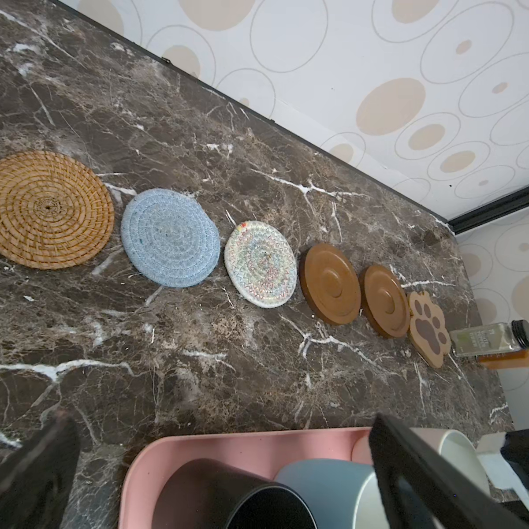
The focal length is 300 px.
Tell me the distance from the camera to the tray near (257,452). Report lengths in cm. Round it. Digits only. Answer: 28
Relative to the gripper's current aim, how far over and up or down is the tray near (257,452) in cm? Round it. Digits only. Use signs: + is right and down. Answer: (3, 19)
How far from the tips of my gripper is the wooden disc near (327,274) in cm? Round it. Digits only. Answer: 36
